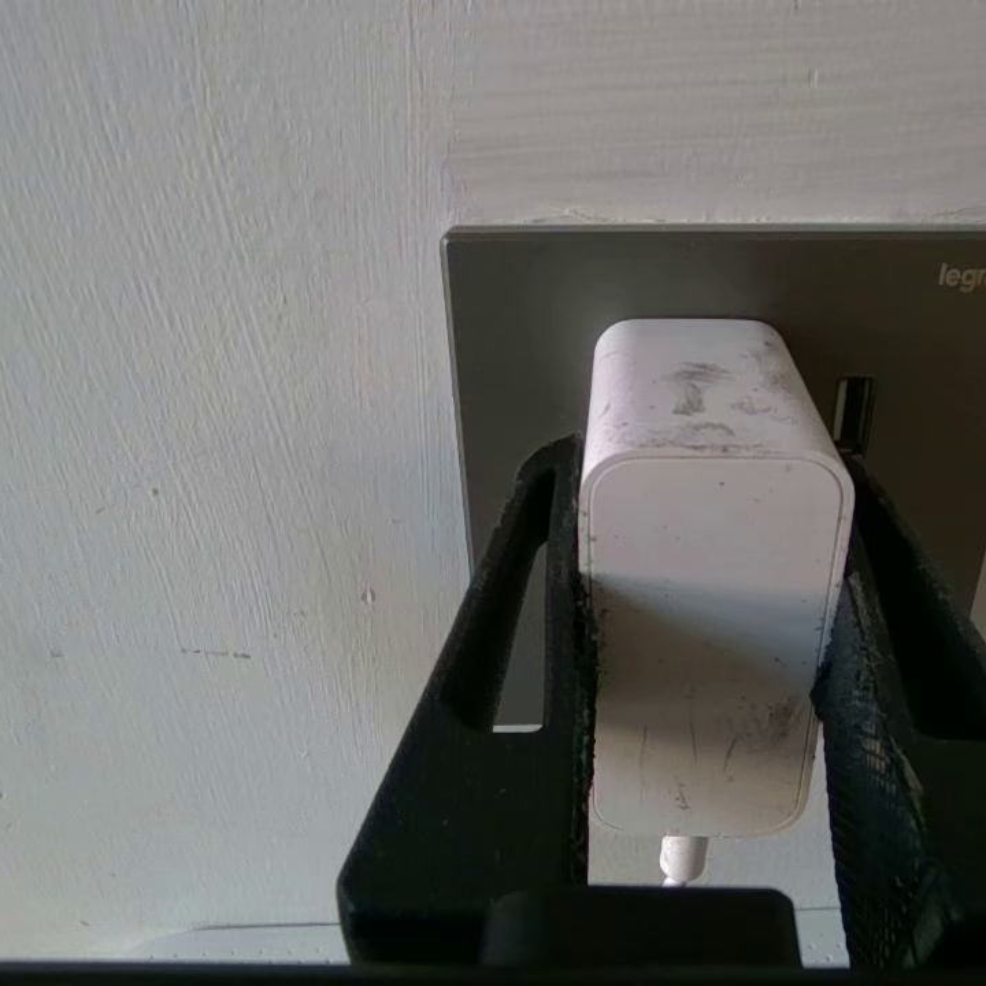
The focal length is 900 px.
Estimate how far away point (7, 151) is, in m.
0.134
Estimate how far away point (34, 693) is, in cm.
17.9
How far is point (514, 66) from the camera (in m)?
0.129
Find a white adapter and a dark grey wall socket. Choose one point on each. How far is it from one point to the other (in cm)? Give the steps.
White adapter: pixel (715, 574), depth ≈ 9.8 cm
Dark grey wall socket: pixel (752, 274), depth ≈ 12.9 cm
Gap in the image plane ≈ 4.2 cm
Depth gap = 12.9 - 9.8 = 3.1 cm
Total distance = sqrt(gap in the image plane^2 + depth gap^2) = sqrt(4.2^2 + 3.1^2) = 5.2 cm
